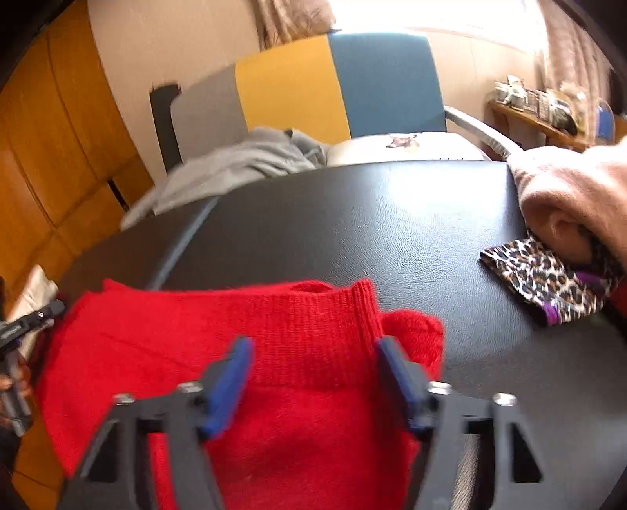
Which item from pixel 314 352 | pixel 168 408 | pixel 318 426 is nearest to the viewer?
pixel 168 408

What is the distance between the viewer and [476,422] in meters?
0.055

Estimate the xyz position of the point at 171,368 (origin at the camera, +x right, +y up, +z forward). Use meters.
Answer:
(-0.103, -0.069, 0.144)

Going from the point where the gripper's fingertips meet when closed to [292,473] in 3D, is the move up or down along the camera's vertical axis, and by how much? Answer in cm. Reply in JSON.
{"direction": "down", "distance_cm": 7.0}

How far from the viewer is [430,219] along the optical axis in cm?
23.4

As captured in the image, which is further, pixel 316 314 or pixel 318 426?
pixel 316 314

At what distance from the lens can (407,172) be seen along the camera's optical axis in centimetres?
31.7

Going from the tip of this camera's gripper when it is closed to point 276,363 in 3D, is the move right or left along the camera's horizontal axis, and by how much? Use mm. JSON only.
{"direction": "left", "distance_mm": 24}

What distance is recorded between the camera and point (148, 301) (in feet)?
0.643

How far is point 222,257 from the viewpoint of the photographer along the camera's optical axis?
0.279 meters

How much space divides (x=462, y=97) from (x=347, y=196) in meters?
1.113

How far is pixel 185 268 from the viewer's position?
0.942 ft

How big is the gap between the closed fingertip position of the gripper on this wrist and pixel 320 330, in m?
0.021

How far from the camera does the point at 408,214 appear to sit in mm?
248

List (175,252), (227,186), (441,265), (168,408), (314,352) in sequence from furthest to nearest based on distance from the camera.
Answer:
(227,186)
(175,252)
(441,265)
(314,352)
(168,408)

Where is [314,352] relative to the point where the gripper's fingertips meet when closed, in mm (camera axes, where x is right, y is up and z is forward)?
(0, -11, 13)

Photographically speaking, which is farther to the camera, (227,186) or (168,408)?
(227,186)

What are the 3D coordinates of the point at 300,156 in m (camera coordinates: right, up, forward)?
(-0.040, 0.380, 0.717)

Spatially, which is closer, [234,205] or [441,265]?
[441,265]

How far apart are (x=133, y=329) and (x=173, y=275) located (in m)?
0.122

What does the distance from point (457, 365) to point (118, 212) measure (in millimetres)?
1512

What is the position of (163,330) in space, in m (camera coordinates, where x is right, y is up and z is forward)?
(-0.123, -0.047, 0.168)

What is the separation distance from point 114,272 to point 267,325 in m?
0.419

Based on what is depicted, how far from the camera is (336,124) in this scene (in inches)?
29.57

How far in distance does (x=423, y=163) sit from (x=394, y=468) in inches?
15.35

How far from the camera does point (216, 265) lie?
0.889 ft

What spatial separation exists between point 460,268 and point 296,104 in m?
0.837
